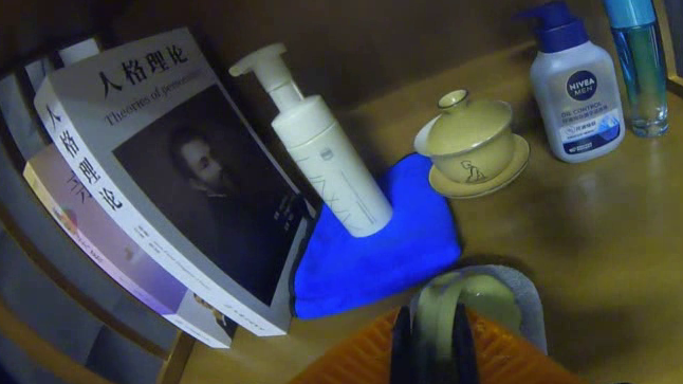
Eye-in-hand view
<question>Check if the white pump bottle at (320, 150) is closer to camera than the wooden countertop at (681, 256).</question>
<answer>Nope</answer>
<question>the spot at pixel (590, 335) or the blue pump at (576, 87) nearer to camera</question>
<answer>spot at pixel (590, 335)</answer>
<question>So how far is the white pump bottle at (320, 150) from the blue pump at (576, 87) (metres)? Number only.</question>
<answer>0.180</answer>
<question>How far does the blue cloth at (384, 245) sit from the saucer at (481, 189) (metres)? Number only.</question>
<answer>0.086</answer>
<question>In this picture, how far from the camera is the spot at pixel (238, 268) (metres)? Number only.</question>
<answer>0.238</answer>
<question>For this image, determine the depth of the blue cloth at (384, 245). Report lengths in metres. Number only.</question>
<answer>0.236</answer>
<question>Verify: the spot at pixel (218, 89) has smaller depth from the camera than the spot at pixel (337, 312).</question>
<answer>Nope</answer>
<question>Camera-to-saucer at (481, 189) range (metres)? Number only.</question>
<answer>0.239</answer>
